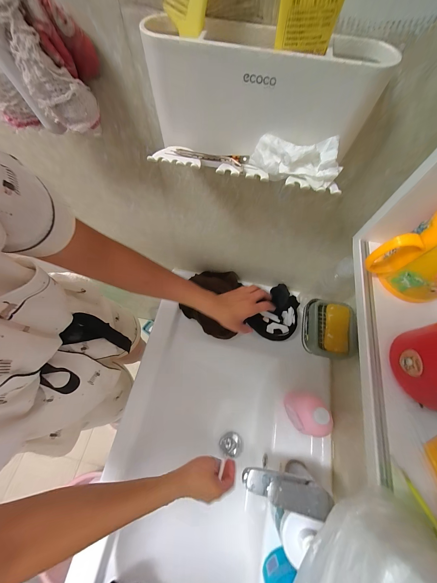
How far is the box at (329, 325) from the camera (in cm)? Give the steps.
Edge pixels: (329, 302), (329, 358)
True span ≈ 12.7 cm
Span in pixels = 358 - 302 = 56 px
Focal length ≈ 210 px
Depth = focal length × true span / span in pixels = 210 × 12.7 / 56 = 47.6 cm
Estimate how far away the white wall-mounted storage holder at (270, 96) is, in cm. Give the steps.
Edge pixels: (138, 25), (401, 59)
True span ≈ 27.5 cm
Span in pixels = √((401 - 138)² + (59 - 25)²) = 265 px
Depth = focal length × true span / span in pixels = 210 × 27.5 / 265 = 21.8 cm
